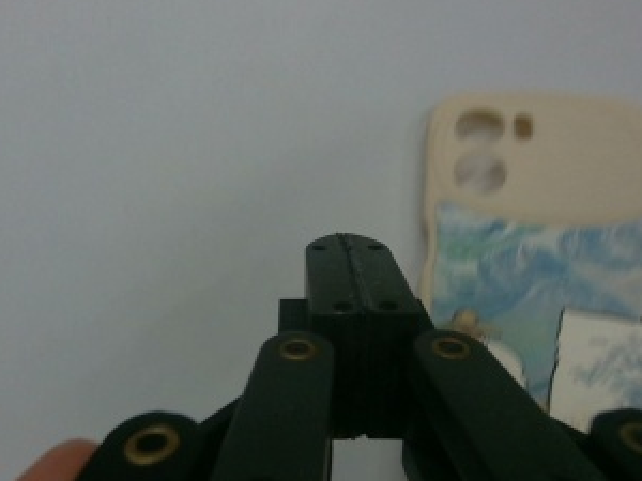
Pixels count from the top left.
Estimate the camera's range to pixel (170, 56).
The camera is 22.8 cm from pixel (170, 56).
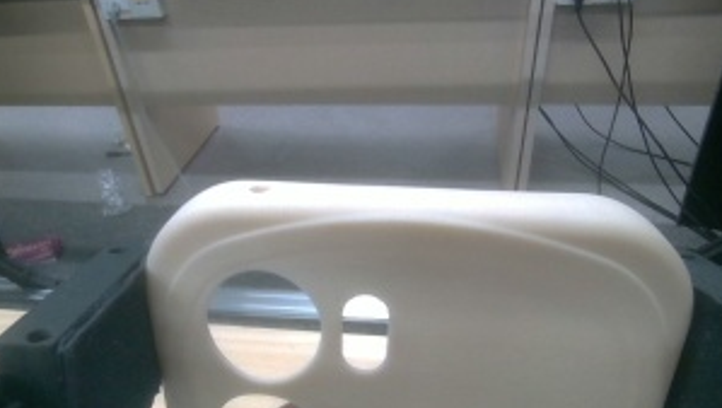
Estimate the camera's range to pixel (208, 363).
The camera is 8.5 cm from pixel (208, 363).
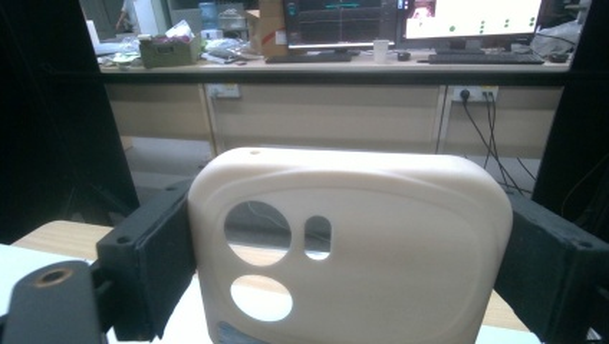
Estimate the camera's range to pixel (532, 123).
The camera is 135.3 cm from pixel (532, 123).
